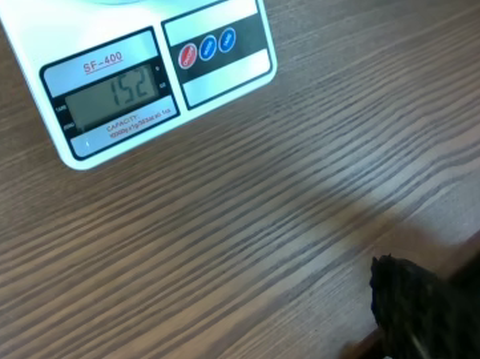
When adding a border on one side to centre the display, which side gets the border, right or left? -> left
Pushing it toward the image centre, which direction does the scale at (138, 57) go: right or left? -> right
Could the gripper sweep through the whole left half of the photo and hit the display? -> yes
